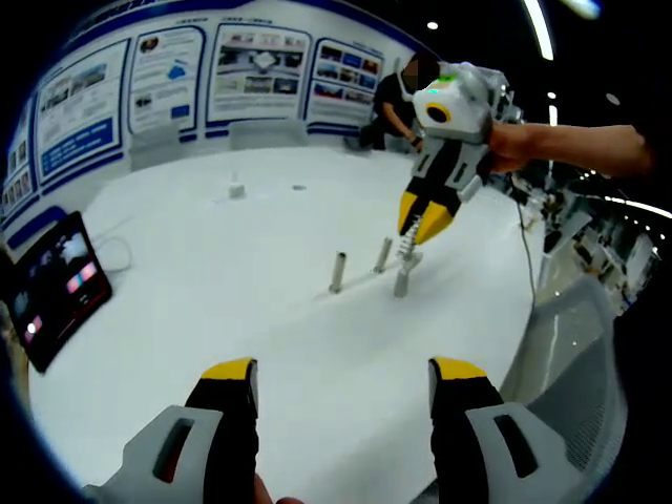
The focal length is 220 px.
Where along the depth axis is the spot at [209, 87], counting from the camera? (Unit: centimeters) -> 125.3
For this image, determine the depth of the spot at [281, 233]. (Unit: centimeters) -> 37.8
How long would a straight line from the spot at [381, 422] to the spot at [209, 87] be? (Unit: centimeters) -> 226.5
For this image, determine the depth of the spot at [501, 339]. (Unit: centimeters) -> 25.2
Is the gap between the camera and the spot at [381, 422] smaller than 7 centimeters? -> No
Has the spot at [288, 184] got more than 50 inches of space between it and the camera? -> No
